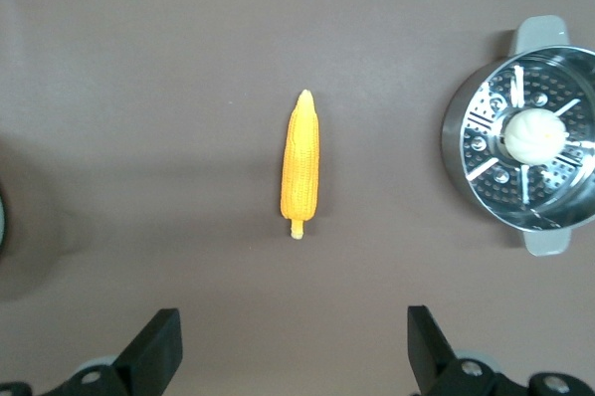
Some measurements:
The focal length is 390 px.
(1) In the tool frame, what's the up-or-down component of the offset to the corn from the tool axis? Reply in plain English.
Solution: In tool coordinates, the vertical delta from the gripper's pointing axis to the corn is 0.3 centimeters up.
